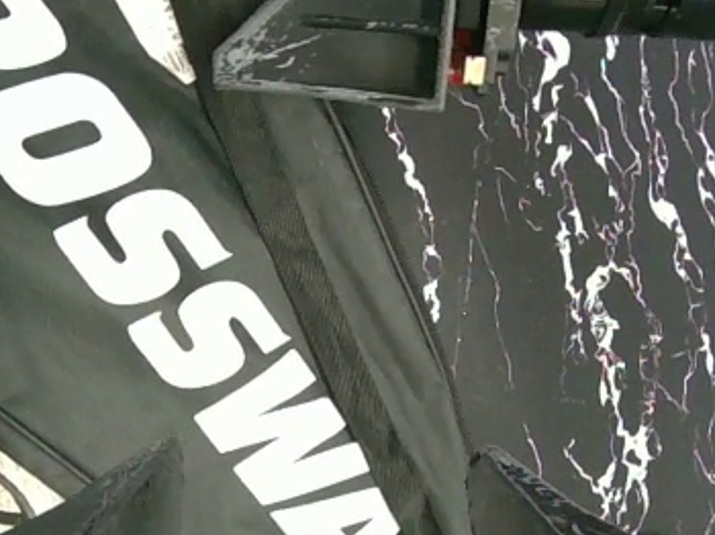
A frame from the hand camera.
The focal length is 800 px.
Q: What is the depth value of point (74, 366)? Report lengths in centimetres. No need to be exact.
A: 28
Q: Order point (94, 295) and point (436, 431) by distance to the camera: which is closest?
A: point (94, 295)
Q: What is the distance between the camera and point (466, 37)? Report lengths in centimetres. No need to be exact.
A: 28
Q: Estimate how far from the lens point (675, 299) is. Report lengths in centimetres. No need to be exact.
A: 53
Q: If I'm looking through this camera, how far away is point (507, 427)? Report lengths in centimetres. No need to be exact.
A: 44
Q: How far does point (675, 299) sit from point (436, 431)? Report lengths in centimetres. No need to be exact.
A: 25
